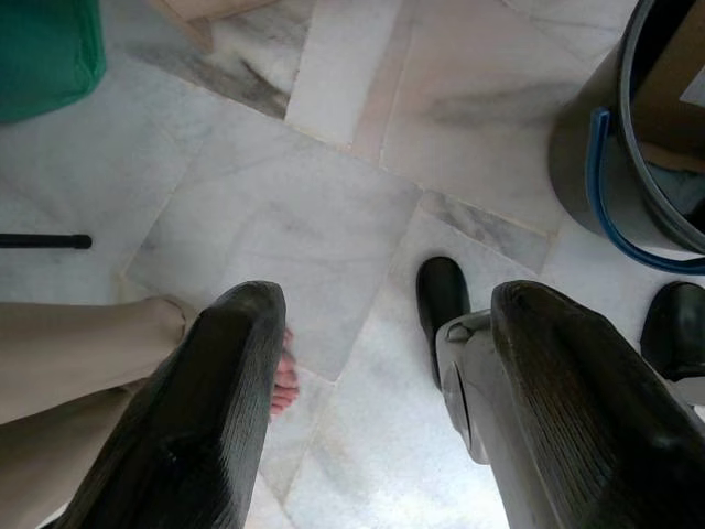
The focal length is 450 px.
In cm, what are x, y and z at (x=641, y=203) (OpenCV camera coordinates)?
(22.7, -5.1, 35.5)

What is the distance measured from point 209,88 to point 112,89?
0.163m

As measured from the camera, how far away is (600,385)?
63mm

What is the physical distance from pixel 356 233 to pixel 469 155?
0.632ft

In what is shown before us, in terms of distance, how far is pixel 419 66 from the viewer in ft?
2.068

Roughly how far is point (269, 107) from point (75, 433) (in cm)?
48.2

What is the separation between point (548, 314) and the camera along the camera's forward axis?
79 mm

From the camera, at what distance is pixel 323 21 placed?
640 mm

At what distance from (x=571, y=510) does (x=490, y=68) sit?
65.4 cm

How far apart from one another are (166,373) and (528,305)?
6.4cm

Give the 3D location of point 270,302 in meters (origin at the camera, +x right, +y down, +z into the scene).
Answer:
(-0.017, 0.007, 0.087)

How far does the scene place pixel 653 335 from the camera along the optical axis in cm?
59.8

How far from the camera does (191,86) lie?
671mm

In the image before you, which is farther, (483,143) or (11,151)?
(11,151)

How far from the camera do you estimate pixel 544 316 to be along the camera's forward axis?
0.258 feet

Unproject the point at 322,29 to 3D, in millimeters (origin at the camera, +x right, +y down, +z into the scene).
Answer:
(-51, -343, 641)

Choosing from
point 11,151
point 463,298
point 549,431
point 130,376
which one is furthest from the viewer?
point 11,151

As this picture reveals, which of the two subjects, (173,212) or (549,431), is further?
(173,212)

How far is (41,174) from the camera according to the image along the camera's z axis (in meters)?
0.726

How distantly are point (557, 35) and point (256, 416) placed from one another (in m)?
0.700

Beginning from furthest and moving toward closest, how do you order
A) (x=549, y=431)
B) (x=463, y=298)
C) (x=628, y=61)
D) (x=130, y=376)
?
(x=463, y=298) > (x=130, y=376) > (x=628, y=61) > (x=549, y=431)

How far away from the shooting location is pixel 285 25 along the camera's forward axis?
0.647 metres

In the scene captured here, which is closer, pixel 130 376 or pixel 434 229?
pixel 130 376
